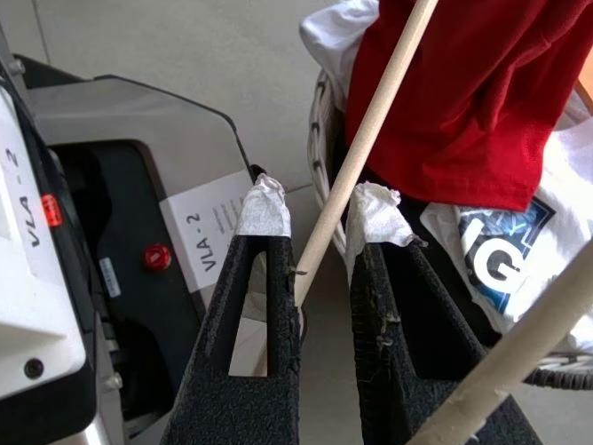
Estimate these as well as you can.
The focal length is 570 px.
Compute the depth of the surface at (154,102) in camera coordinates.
About 61.8 cm.
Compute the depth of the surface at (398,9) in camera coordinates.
About 46.9 cm.
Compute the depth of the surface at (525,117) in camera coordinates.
About 48.7 cm.
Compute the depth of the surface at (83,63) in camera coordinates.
About 91.5 cm.
